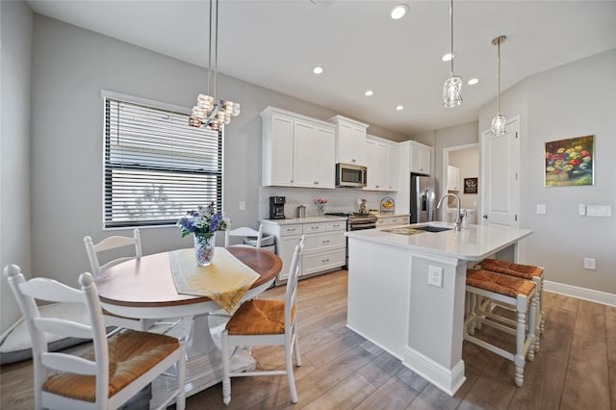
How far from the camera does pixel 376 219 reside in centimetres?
423

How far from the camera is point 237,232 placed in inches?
96.2

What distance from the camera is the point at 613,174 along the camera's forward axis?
2641 millimetres

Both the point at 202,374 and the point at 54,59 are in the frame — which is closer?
the point at 202,374

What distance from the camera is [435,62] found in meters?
2.86

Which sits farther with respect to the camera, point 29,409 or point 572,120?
point 572,120

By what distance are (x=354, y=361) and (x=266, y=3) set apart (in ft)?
10.1

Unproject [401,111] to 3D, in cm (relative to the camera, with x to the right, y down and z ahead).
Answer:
(185, -185, 450)

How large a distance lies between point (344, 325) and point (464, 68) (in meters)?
3.54

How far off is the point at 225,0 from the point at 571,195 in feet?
14.8

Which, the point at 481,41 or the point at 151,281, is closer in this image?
the point at 151,281

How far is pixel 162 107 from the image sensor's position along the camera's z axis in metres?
2.74

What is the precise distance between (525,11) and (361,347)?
3351 millimetres

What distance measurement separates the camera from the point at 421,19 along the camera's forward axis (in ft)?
7.16

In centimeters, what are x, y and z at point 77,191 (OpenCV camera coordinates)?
(-234, -14, 232)

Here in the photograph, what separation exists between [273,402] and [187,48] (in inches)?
138

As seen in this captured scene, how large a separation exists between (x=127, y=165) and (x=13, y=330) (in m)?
1.66

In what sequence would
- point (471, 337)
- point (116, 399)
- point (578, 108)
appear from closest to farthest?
point (116, 399), point (471, 337), point (578, 108)

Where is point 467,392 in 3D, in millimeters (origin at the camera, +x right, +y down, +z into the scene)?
(1016, 1194, 1458)

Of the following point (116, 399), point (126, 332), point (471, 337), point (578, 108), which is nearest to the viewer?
point (116, 399)

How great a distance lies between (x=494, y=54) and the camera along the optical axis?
273 centimetres

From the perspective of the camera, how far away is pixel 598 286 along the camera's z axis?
276cm

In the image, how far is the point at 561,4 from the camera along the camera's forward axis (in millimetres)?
2033
